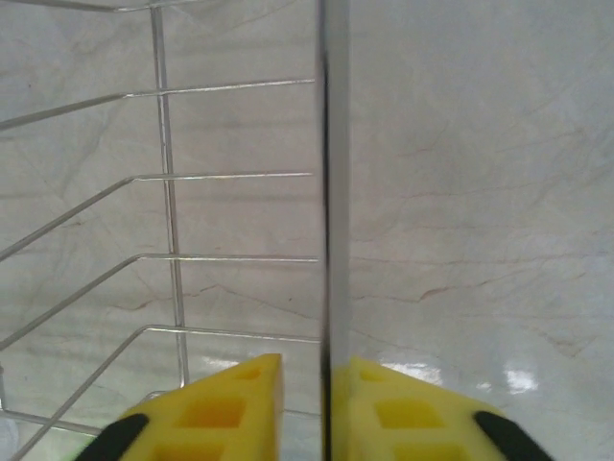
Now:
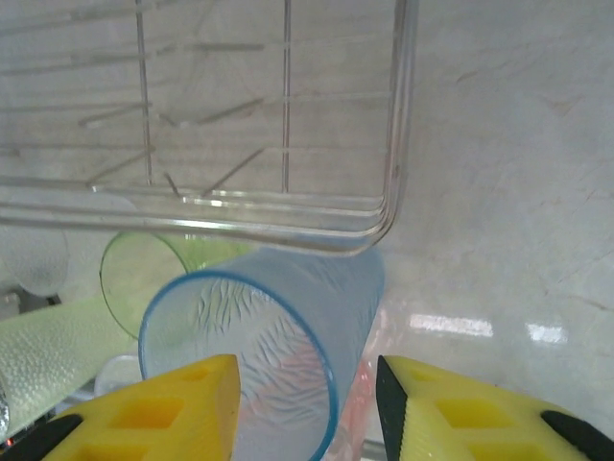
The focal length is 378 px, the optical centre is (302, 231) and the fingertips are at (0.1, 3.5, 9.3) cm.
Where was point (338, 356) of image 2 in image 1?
out of view
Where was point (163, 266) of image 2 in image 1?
out of view
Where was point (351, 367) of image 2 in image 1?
out of view
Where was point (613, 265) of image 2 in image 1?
out of view
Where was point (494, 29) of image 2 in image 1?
[469, 234]
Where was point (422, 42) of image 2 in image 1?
[366, 239]
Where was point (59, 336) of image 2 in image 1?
out of view
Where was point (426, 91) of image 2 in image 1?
[377, 306]
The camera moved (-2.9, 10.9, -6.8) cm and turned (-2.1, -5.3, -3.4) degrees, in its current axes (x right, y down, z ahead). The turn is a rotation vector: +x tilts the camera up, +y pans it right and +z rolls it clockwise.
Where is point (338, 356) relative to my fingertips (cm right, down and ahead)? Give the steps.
In image 1: out of view, so can't triangulate
Depth by eye ≈ 12.5 cm
Right of the camera = (x − centre x) × depth / focal length = (338 − 302) × 12.5 / 378 = 1.2 cm
Down from the camera = (y − centre y) × depth / focal length = (356 − 231) × 12.5 / 378 = 4.1 cm
Offset = (right, down, depth) − fingertips = (1.2, 4.1, 12.5) − (0.1, 3.5, 9.3) = (1.1, 0.6, 3.2) cm
If I closed now, would that point be between the fingertips? no
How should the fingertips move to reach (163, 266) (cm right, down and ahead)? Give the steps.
In image 1: out of view, so can't triangulate
Depth by eye ≈ 28.6 cm
Right of the camera = (x − centre x) × depth / focal length = (163 − 302) × 28.6 / 378 = -10.5 cm
Down from the camera = (y − centre y) × depth / focal length = (266 − 231) × 28.6 / 378 = 2.6 cm
Offset = (right, down, depth) − fingertips = (-10.5, 2.6, 28.6) − (0.1, 3.5, 9.3) = (-10.6, -0.9, 19.3) cm
If I closed now, would that point be between the fingertips? no
